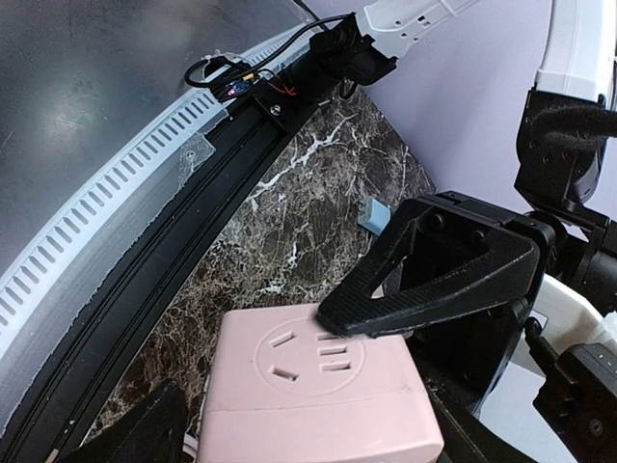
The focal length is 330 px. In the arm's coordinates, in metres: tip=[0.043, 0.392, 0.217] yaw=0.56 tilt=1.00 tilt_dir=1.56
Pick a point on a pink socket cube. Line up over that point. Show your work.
Pink socket cube: at (318, 391)
Spot straight below the gripper: (300, 400)
Offset right in the image ≈ -0.008 m (measured parallel to the ground, though from here the point appears right of the landing spot)
Offset up in the image ≈ 0.005 m
Image right, in the arm's axes = (cos(yaw), sin(yaw)) = (cos(0.56), sin(0.56)) = (0.847, 0.531)
Image up, in the arm's axes = (-sin(yaw), cos(yaw)) = (-0.531, 0.847)
Move = offset right × image right + offset up × image up = -0.008 × (0.847, 0.531) + 0.005 × (-0.531, 0.847) = (-0.009, 0.000) m
New position = tip + move = (0.043, 0.392) + (-0.009, 0.000) = (0.034, 0.392) m
Length of the move = √((-0.009)² + 0.000²) = 0.009 m
Already lined up (within 0.02 m)? 0.009 < 0.02, so yes
